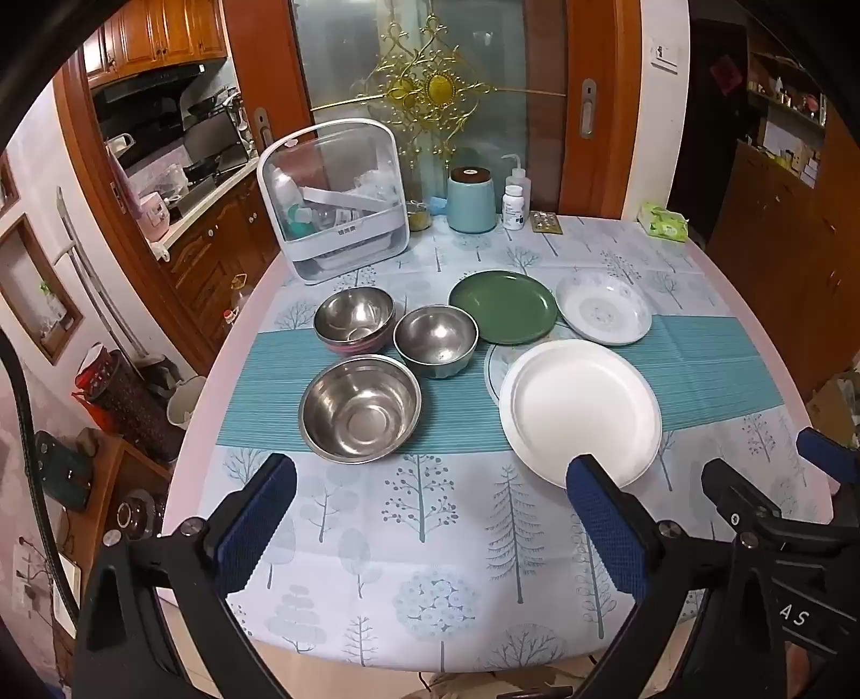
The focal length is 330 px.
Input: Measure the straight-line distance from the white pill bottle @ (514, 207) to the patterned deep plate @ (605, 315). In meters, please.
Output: 0.321m
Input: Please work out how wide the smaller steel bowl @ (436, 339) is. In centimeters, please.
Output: 11.1cm
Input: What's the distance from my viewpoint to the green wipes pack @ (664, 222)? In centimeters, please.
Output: 64.9cm
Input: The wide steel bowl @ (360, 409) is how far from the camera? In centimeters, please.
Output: 42.6cm
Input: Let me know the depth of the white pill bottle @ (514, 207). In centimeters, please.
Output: 65.1cm
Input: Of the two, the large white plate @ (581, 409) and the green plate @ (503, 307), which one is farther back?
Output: The green plate
